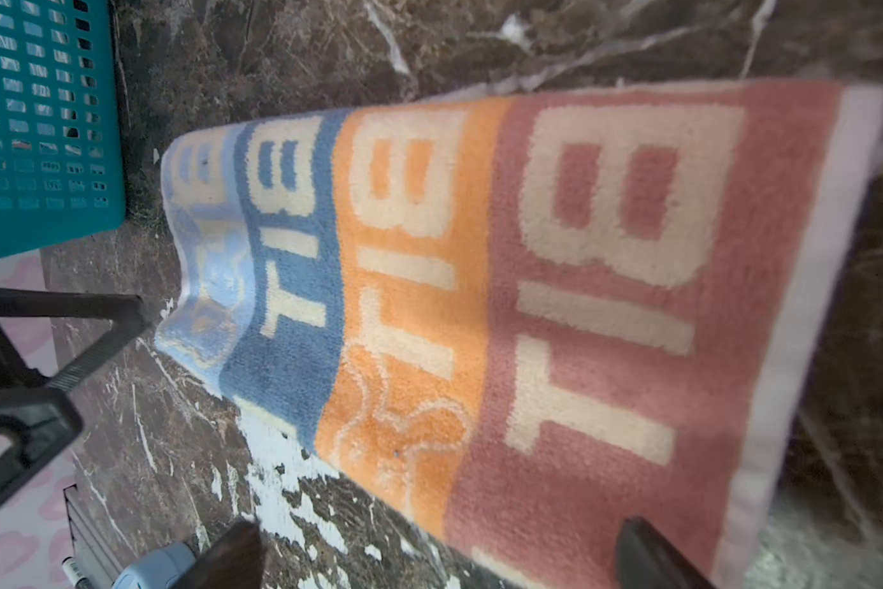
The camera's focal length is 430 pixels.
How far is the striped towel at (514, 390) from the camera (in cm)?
10.9
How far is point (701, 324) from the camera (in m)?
0.093
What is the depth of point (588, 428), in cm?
11.3
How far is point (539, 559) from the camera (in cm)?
11.6
